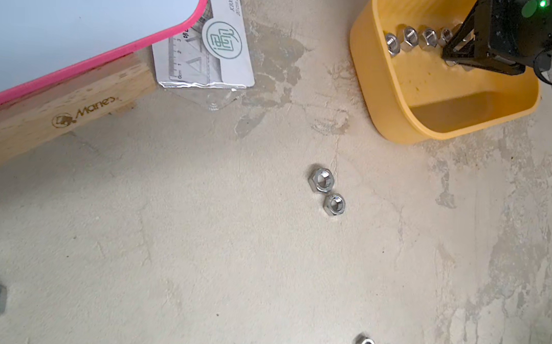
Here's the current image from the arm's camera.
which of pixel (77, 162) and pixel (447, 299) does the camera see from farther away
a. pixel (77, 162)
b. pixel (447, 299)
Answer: b
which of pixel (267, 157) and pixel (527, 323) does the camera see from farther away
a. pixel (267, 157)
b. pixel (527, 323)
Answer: b
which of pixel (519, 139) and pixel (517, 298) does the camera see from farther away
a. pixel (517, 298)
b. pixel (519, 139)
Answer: b
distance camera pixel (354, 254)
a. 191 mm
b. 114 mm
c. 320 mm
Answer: c
